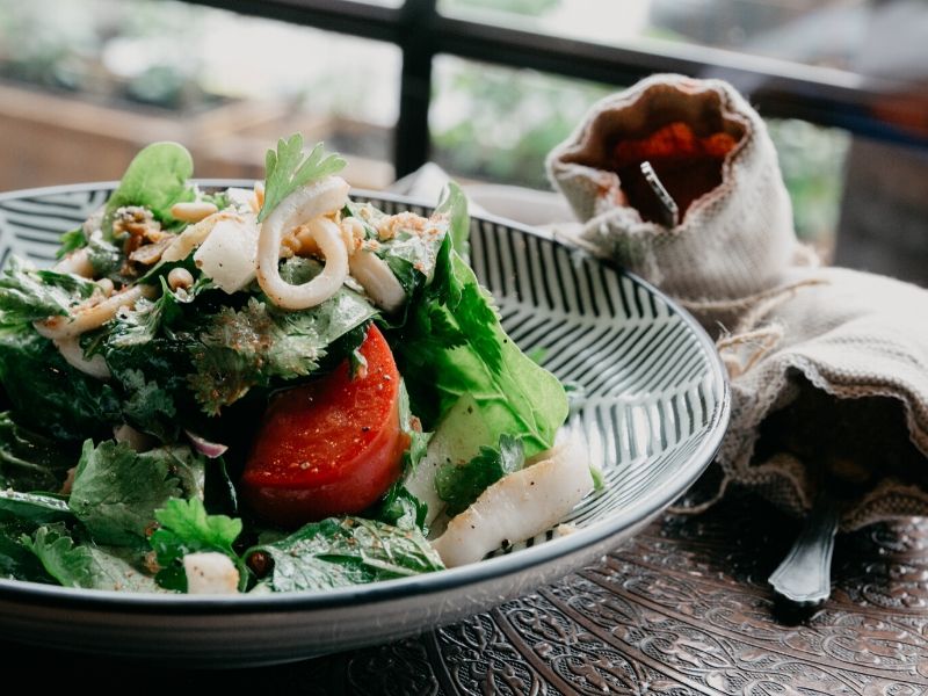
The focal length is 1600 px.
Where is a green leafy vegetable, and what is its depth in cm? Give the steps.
Position in the image: (473, 356)
Endpoints: (427, 287), (538, 451)
Apparent span = √((538 - 427)² + (451 - 287)²) = 198 px
Real span ≈ 5.7 cm
Depth = focal length · real span / apparent span = 1600 · 5.7 / 198 = 46.1 cm
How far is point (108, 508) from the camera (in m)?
0.41
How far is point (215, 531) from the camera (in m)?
0.38
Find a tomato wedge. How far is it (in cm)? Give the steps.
Position in the image: (328, 442)
Endpoints: (263, 516), (396, 365)
Apparent span = √((396 - 263)² + (516 - 365)²) = 201 px
Real span ≈ 5.3 cm
Depth = focal length · real span / apparent span = 1600 · 5.3 / 201 = 42.2 cm
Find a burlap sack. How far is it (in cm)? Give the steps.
Position in the image: (718, 194)
Endpoints: (593, 108), (776, 284)
Apparent span = √((776 - 593)² + (284 - 108)²) = 254 px
Real span ≈ 8.5 cm
Depth = focal length · real span / apparent span = 1600 · 8.5 / 254 = 53.5 cm
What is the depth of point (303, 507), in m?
0.42
